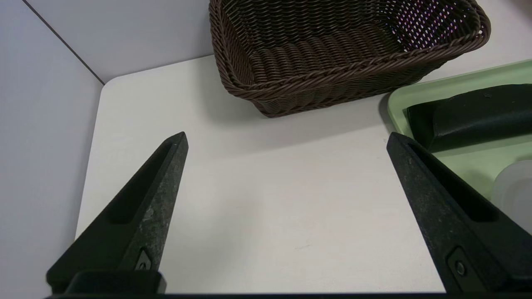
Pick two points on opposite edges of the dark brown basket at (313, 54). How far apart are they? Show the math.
Real size ≈ 26.4 cm
Edges: (215, 58), (453, 58)
Apparent size = 453 - 215 = 238 px
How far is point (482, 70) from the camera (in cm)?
35.7
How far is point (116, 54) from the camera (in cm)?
43.3
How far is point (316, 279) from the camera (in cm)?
27.8
